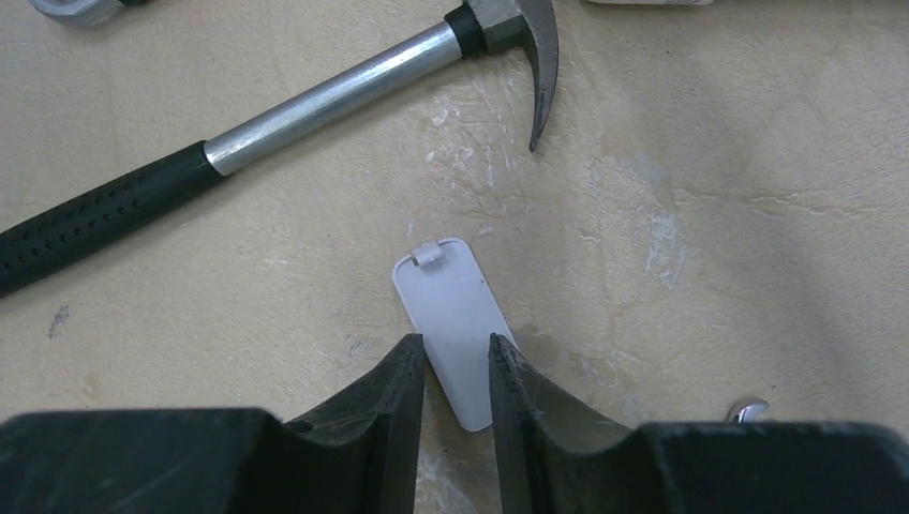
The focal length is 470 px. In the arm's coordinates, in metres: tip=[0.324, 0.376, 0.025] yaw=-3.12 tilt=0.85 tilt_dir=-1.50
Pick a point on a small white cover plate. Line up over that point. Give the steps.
Small white cover plate: pixel (450, 300)
Spot straight below the gripper: (458, 343)
Offset right in the image ≈ -0.003 m
Offset up in the image ≈ 0.014 m
Image right, in the arm's axes = (cos(yaw), sin(yaw)) = (cos(-3.12), sin(-3.12)) = (-1.000, -0.022)
Image up, in the arm's axes = (-sin(yaw), cos(yaw)) = (0.022, -1.000)
Move = offset right × image right + offset up × image up = -0.003 × (-1.000, -0.022) + 0.014 × (0.022, -1.000) = (0.003, -0.014) m
Goal = tip + move = (0.324, 0.376) + (0.003, -0.014) = (0.327, 0.362) m
Length of the move = √(0.003² + (-0.014)²) = 0.014 m
Lined up before the move (within 0.02 m)? 0.014 < 0.02, so yes
